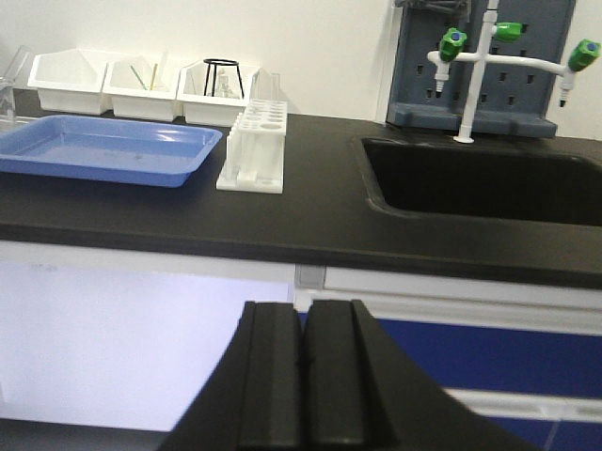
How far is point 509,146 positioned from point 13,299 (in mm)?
1166

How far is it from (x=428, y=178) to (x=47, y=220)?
788 millimetres

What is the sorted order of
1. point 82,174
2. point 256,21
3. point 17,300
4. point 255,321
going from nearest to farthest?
1. point 255,321
2. point 82,174
3. point 17,300
4. point 256,21

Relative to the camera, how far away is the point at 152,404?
1142mm

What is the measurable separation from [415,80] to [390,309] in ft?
2.475

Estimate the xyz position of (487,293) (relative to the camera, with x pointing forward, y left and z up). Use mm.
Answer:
(577, -233, -102)

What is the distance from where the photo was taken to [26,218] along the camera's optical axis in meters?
0.555

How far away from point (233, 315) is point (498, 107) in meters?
0.837

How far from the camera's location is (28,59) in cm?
120.0

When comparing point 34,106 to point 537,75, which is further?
point 537,75

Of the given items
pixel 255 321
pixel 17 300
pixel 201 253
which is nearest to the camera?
pixel 255 321

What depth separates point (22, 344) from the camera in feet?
3.537

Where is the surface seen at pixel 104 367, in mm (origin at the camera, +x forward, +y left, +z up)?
(1101, 454, -369)

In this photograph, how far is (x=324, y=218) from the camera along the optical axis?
62.4 cm

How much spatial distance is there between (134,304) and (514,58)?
988 millimetres

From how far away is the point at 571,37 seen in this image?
1.158m

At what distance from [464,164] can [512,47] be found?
1.110 feet

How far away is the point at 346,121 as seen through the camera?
118.5cm

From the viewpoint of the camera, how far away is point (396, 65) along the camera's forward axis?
3.816ft

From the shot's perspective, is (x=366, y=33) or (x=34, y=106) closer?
(x=34, y=106)

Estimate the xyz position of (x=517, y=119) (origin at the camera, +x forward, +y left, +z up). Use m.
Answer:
(1.144, -0.536, 0.223)

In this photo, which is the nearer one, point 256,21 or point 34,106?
point 34,106

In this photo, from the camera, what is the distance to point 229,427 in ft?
0.248
